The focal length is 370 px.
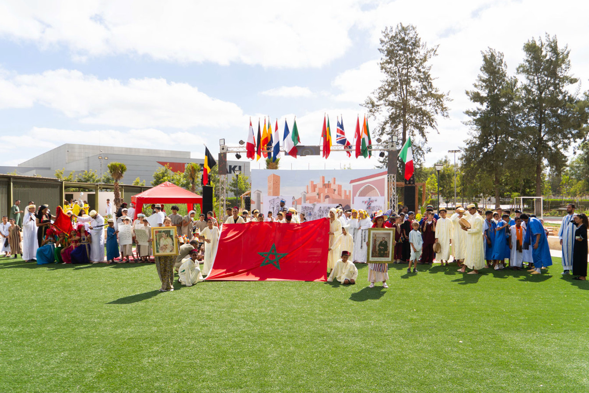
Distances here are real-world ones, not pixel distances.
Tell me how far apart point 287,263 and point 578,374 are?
19.2 feet

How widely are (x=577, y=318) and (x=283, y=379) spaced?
4.73m

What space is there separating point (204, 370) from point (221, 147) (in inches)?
590

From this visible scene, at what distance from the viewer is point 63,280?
8352 mm

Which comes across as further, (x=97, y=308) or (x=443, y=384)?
(x=97, y=308)

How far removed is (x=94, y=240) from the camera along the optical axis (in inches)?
437

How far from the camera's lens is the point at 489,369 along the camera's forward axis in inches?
153

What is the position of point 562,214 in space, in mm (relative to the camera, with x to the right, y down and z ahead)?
(25669, 1709, 35312)

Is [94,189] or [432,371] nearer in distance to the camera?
[432,371]

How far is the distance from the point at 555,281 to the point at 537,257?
3.51 ft

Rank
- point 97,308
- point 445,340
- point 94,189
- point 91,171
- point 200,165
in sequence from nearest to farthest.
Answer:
1. point 445,340
2. point 97,308
3. point 94,189
4. point 200,165
5. point 91,171

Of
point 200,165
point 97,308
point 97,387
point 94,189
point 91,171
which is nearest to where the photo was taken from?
point 97,387

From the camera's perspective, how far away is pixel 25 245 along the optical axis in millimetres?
11156

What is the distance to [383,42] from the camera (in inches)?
1247

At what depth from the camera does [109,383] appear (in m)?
3.60

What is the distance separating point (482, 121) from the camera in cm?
3488

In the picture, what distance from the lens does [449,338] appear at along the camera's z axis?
15.6 feet

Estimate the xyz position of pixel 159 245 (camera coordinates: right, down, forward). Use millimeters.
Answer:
(-2662, 955, 7258)

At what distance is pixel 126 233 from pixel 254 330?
7.59m

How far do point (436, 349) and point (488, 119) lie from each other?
35.6m

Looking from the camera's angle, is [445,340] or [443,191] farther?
[443,191]

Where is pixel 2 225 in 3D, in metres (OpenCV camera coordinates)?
(-9.21, 0.93, 11.64)

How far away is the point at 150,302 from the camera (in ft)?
21.3
